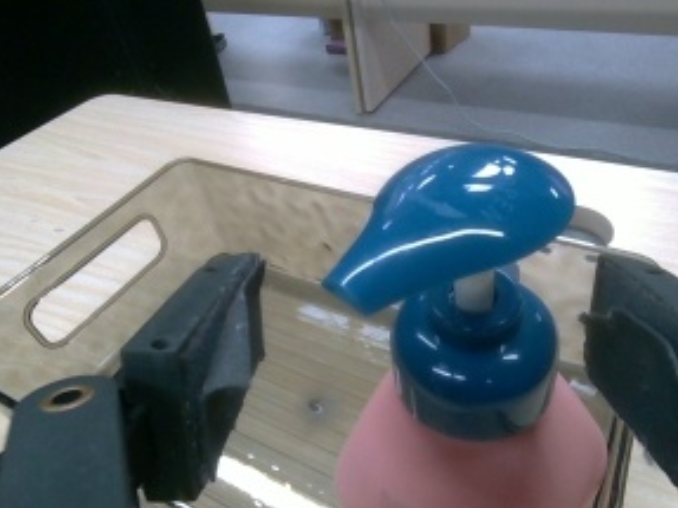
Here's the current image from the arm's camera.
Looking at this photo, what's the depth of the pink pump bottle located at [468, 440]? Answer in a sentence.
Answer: It's 11.4 cm away.
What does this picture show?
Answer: A pink bottle with a blue pump top stands between two dark gripper fingers, with a see-through brownish tray on a light wooden table.
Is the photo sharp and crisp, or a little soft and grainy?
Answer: A little soft and grainy
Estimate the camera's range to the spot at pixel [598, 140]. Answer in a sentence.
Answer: The camera is 150.2 cm from the spot at pixel [598, 140].
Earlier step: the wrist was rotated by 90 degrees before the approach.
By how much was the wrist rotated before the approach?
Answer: 90 degrees
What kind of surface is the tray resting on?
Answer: It is resting on a light wood-grain tabletop.
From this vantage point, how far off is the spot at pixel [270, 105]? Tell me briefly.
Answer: Estimated at 201.1 cm.
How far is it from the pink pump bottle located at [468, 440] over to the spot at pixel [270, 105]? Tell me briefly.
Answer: Approximately 201.7 cm.
